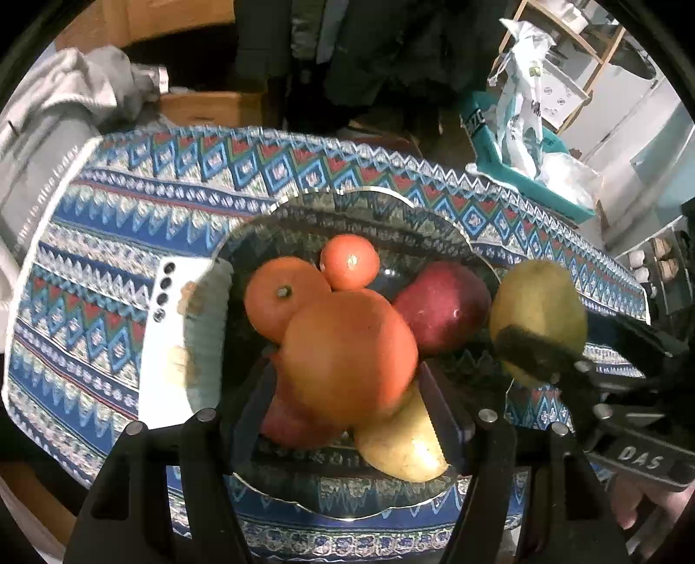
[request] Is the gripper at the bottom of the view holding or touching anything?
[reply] a large orange fruit
[request] Depth of the bowl located at 369,208 from the viewer (cm)? Reply in plain English.
[reply] The depth of the bowl located at 369,208 is 21.3 cm.
[request] Order the orange located at 348,355 and the spot located at 163,342 by distance to the camera: which is closest? Reply in plain English.
[reply] Between the orange located at 348,355 and the spot located at 163,342, the one closer to the camera is the orange.
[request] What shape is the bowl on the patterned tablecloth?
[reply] The bowl is round.
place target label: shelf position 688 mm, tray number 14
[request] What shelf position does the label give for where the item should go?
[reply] The label gives a shelf position of 688 mm.
[request] What's the distance to point 328,483 from the camera position (cm)? Reply in plain English.
[reply] The depth of point 328,483 is 16.5 cm.
[request] depth from camera for point 202,395
[cm] Reply in plain English.
[reply] The camera depth at point 202,395 is 16.8 cm.
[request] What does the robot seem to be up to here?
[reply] It seems to be picking up or placing fruit at a bowl on a table.
